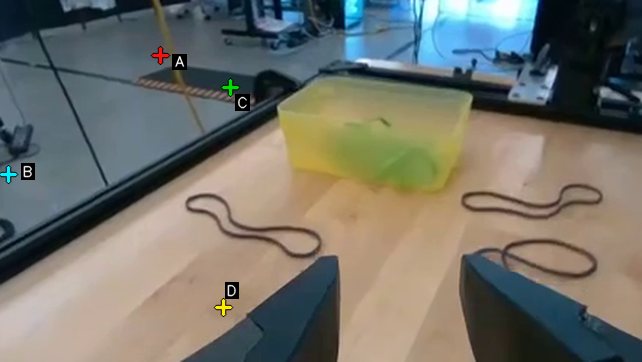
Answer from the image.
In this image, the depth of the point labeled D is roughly 33 cm.
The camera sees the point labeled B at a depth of 240 cm.
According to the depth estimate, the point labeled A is 414 cm from the camera.
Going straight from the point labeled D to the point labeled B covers 253 cm.
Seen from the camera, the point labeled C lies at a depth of 333 cm.
